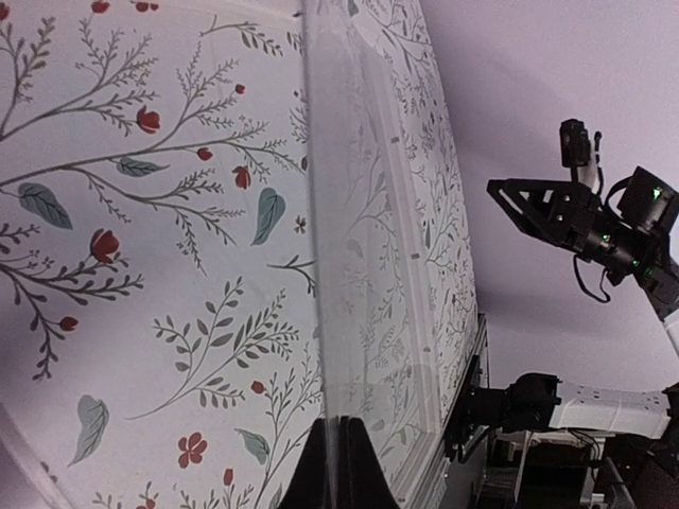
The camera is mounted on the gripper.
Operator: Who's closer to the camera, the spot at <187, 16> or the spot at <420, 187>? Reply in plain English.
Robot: The spot at <187, 16>, it seems.
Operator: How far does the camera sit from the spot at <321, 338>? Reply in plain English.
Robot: The depth is 22 cm.
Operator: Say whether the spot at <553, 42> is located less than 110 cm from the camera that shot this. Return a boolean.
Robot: True
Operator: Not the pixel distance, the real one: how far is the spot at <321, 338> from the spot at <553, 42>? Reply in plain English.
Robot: Around 57 cm, point to point.
